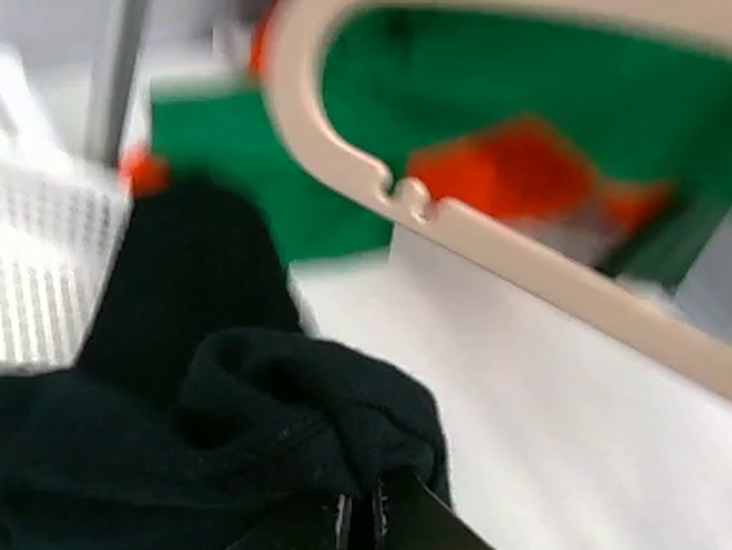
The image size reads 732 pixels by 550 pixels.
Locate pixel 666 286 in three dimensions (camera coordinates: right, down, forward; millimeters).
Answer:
(313, 13, 771)

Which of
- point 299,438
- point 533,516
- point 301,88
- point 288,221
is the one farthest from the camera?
point 288,221

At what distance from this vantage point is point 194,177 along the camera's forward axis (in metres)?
0.557

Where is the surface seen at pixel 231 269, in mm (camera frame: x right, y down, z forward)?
(-88, -3, 490)

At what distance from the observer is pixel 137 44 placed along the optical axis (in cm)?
44.9

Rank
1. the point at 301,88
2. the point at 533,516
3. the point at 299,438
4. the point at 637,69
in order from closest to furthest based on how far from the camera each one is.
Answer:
the point at 299,438
the point at 301,88
the point at 637,69
the point at 533,516

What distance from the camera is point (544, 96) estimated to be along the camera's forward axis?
0.534m

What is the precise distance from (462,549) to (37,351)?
1.630 ft

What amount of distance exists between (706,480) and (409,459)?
636 mm

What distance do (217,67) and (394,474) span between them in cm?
68.8

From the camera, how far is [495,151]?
717 mm

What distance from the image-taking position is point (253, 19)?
2.576 feet

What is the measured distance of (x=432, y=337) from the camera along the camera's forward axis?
646 mm

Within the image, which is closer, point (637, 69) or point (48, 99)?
point (637, 69)

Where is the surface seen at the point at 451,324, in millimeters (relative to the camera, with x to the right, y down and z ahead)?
(76, 45, 661)

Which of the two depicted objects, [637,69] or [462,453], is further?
[462,453]

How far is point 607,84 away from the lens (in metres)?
0.504

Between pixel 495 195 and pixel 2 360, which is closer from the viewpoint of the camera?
pixel 2 360

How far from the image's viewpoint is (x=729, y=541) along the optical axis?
62.8 centimetres

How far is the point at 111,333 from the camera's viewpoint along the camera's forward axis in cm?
46.2

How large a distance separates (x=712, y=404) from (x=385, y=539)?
714 millimetres

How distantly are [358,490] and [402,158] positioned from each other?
0.546 meters

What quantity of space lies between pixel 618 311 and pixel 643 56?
288mm
